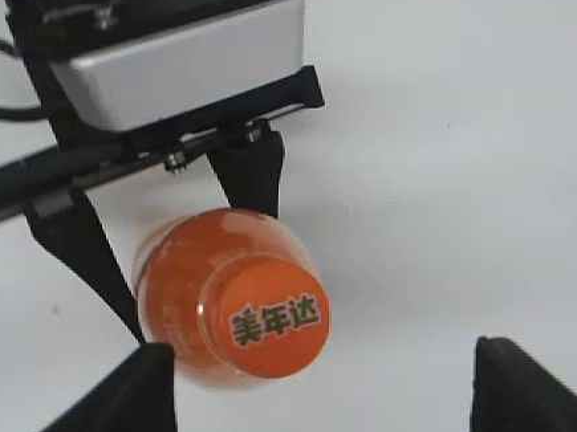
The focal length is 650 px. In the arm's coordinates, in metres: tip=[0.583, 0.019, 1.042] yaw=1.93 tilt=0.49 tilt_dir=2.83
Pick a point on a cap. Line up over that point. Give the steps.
Cap: pixel (276, 318)
Where the gripper would land: (274, 350)
Error right in the image: about 0.001 m
Error up in the image: about 0.007 m
Image right, in the arm's axes = (cos(yaw), sin(yaw)) = (cos(1.93), sin(1.93)) = (-0.352, 0.936)
Image up, in the arm's axes = (-sin(yaw), cos(yaw)) = (-0.936, -0.352)
Move = error right * image right + error up * image up = 0.001 * (-0.352, 0.936) + 0.007 * (-0.936, -0.352) = (-0.007, -0.002) m
Goal = tip + move = (0.583, 0.019) + (-0.007, -0.002) = (0.576, 0.017) m
Length of the move = sqrt((-0.007)^2 + (-0.002)^2) = 0.007 m
Lined up before moving (within 0.02 m)? 0.007 < 0.02, so yes
